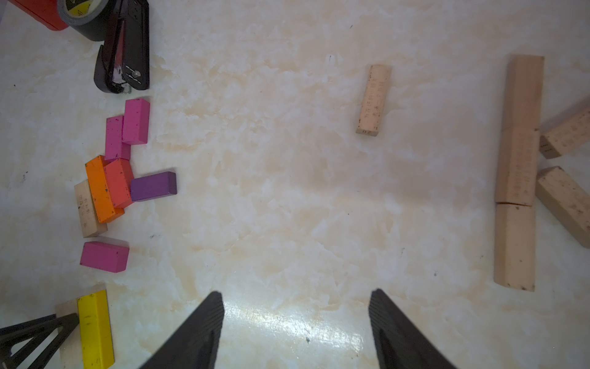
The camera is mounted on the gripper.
**How distant is the purple block seen at (154, 186) from the gripper fingertips (centimetres)? Round it. Spell it out.**
Twenty-seven centimetres

**you're the gripper. is the plain wood block seen at (515, 259) less than 10 centimetres from your fingertips?**
Nope

